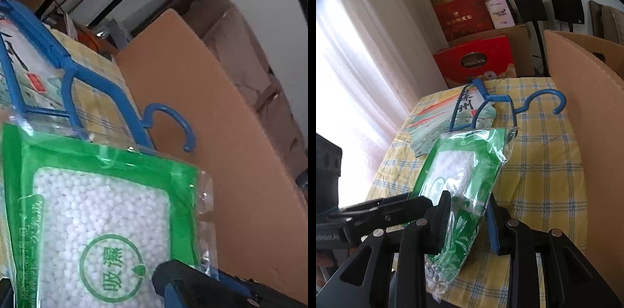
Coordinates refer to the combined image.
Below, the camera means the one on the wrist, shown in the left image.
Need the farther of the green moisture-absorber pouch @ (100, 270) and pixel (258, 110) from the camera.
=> Pixel (258, 110).
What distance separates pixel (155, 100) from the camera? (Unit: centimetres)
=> 34.4 cm.
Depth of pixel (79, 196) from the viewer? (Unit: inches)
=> 5.2 in.
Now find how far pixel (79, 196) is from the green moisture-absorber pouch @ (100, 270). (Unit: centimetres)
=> 3.5 cm.
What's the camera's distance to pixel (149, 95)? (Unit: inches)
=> 13.8 in.
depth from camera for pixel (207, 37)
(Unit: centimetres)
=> 106.1 cm.
